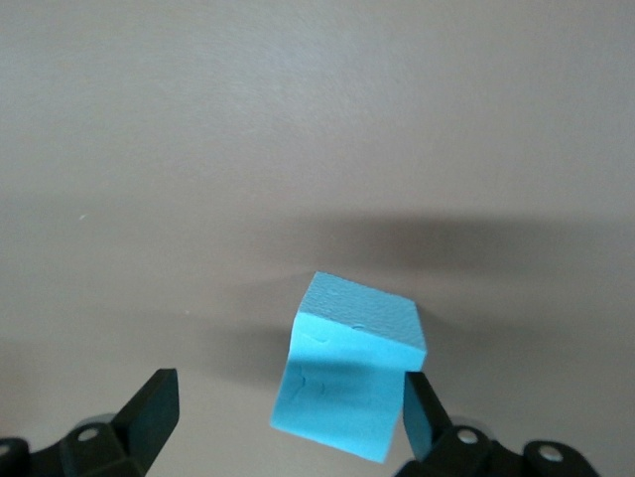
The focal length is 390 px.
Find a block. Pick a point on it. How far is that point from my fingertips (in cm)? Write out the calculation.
Where the fingertips would meet: at (294, 380), depth ≈ 16.4 cm
Block: at (358, 340), depth ≈ 17.3 cm
Ahead = object depth − fingertip depth = 17.3 − 16.4 = 0.9 cm
Right of the fingertips ≈ 2.8 cm
Down from the fingertips ≈ -1.5 cm
Total distance = √(ahead² + right² + down²) = √(0.9² + 2.8² + (-1.5)²) = 3.3 cm
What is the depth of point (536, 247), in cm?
20.9
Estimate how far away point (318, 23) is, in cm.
20.0
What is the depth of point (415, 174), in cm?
21.0
